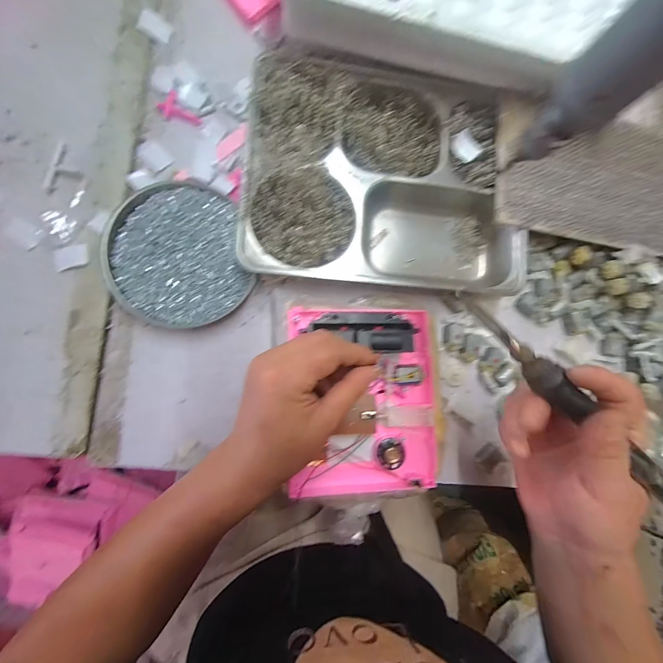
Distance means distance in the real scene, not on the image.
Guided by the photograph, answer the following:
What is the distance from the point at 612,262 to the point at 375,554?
424mm

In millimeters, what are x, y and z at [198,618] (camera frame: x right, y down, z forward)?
(-143, 308, 327)

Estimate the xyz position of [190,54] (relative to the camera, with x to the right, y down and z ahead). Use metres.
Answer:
(-0.146, -0.286, 0.314)

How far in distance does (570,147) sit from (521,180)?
0.09m

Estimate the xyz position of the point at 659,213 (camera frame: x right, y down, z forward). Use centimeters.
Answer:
(36.5, -13.1, 33.9)

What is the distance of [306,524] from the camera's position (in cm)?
35.8

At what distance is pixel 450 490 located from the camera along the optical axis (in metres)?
1.02

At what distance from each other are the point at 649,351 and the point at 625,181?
0.622ft

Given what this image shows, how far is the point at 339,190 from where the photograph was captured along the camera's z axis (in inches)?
11.58

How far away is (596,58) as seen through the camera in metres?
0.13

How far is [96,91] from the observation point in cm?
29.8

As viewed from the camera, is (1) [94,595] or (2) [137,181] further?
(2) [137,181]

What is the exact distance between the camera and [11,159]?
0.936 ft

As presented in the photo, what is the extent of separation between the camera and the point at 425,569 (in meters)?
0.37

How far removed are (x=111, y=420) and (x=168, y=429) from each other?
55mm

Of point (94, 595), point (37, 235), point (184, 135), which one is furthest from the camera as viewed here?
point (184, 135)

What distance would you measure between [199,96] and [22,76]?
16.1 centimetres

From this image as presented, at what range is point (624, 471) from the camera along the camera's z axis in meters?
0.17

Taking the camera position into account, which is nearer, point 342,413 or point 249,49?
point 342,413

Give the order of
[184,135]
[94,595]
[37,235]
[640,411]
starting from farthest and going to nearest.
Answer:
1. [184,135]
2. [37,235]
3. [94,595]
4. [640,411]

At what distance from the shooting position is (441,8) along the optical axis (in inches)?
10.20

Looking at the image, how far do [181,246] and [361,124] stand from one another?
209mm
